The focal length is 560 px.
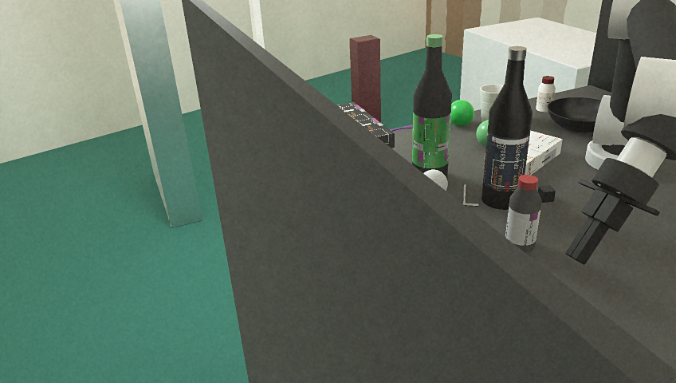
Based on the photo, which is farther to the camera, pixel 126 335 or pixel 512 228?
pixel 126 335

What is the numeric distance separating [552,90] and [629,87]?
0.399m

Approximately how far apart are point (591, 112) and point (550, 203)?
0.472 m

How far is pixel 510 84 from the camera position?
989mm

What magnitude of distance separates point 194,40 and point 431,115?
1.580 ft

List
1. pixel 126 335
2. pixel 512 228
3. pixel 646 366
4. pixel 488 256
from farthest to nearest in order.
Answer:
pixel 126 335, pixel 512 228, pixel 488 256, pixel 646 366

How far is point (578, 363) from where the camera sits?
10.27 inches

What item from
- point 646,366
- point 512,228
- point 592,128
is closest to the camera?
point 646,366

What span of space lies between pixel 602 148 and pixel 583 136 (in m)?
0.148

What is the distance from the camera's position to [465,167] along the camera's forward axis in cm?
124.7

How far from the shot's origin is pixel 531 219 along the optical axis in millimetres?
929

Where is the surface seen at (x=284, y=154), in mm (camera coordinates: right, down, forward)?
(-62, -44, 662)

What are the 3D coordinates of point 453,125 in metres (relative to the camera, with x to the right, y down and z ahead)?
(0.296, -0.169, 1.452)

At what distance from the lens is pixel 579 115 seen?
1.445 meters

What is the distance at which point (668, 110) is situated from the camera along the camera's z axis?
28.74 inches

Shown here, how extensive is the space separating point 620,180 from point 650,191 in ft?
0.141

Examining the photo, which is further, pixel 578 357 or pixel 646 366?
pixel 578 357

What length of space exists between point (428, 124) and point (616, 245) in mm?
403

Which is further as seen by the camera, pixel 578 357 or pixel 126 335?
pixel 126 335

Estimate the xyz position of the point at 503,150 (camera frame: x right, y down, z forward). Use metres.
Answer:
(0.301, -0.075, 1.027)

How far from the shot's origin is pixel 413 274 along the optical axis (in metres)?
0.407

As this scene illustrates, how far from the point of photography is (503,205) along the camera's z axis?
1080 mm

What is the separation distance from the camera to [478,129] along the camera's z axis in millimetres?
1310
